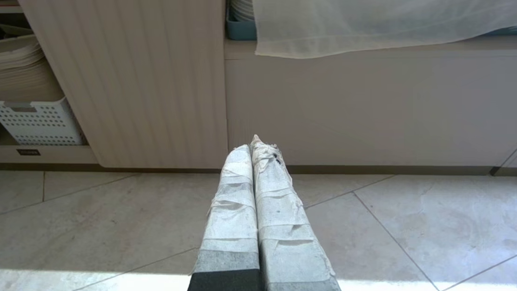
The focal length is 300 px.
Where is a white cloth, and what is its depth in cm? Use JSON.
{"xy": [307, 28], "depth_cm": 61.3}
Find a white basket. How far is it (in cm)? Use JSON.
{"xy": [40, 124], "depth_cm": 86.0}
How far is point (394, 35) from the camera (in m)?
0.63
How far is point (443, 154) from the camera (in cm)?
83.5
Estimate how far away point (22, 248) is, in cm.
80.4
